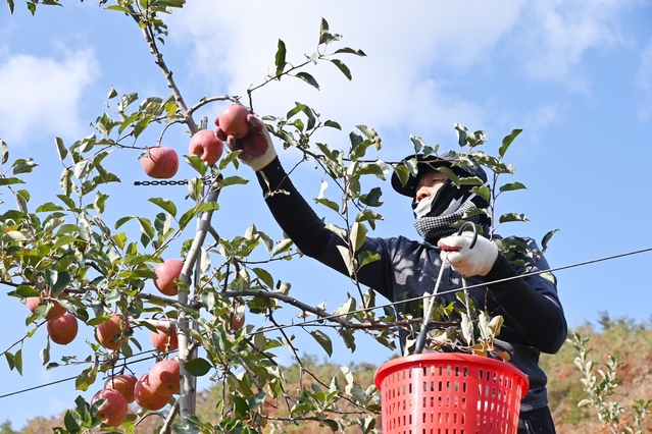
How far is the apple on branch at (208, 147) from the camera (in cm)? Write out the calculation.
Opposite edges: (191, 137), (222, 154)
Real span ≈ 10.1 cm
Span in pixels = √((222 − 191)² + (154 − 137)²) = 35 px
Focal length ≈ 880 px
Distance = focal length × real span / span in pixels = 880 × 10.1 / 35 = 253.9 cm
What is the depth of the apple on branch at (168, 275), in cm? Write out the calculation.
Opposite edges: (170, 258), (170, 296)
Real span ≈ 10.3 cm
Span in pixels = 296 − 258 = 38 px
Distance = focal length × real span / span in pixels = 880 × 10.3 / 38 = 238.5 cm
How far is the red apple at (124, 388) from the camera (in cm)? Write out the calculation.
Opposite edges: (104, 387), (134, 387)
Real span ≈ 8.4 cm
Span in pixels = 134 − 104 = 30 px
Distance = focal length × real span / span in pixels = 880 × 8.4 / 30 = 246.4 cm
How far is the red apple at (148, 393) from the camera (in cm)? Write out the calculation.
Opposite edges: (137, 380), (163, 407)
Real span ≈ 10.2 cm
Span in pixels = √((163 − 137)² + (407 − 380)²) = 37 px
Distance = focal length × real span / span in pixels = 880 × 10.2 / 37 = 242.6 cm
